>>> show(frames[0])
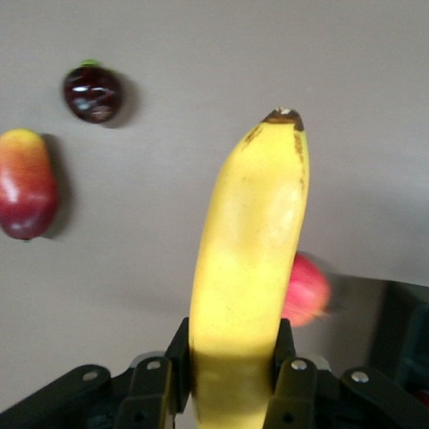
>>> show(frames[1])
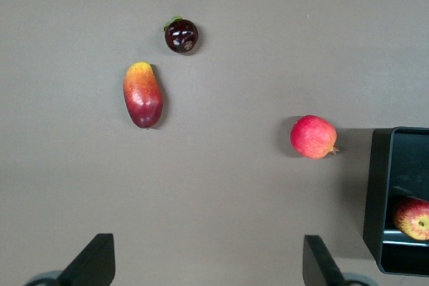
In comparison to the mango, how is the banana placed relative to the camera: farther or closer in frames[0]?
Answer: closer
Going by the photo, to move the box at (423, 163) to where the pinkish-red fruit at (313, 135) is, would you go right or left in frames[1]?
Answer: left
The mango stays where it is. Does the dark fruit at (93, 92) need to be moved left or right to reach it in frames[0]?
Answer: left
